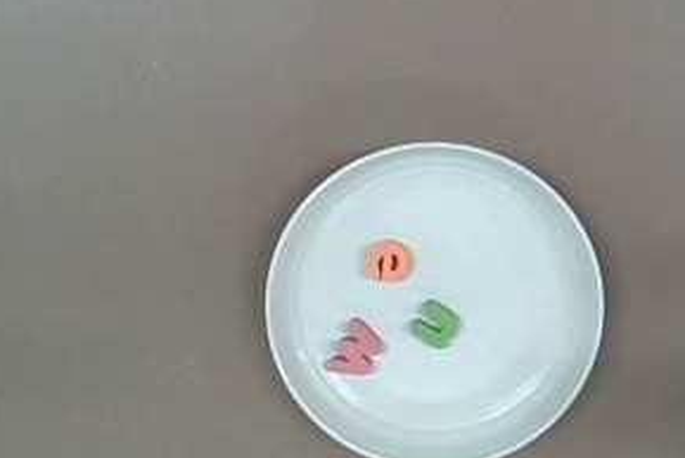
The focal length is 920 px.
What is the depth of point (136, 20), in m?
0.538
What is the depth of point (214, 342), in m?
0.565
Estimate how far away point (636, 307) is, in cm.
56.2
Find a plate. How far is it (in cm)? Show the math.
Location: (501, 252)
Edges: (266, 306), (603, 306)
Span in the image = 603 − 266 = 337 px
Physical span ≈ 19.8 cm
Distance from the camera = focal length × physical span ÷ span in the image = 920 × 19.8 ÷ 337 = 54.1 cm
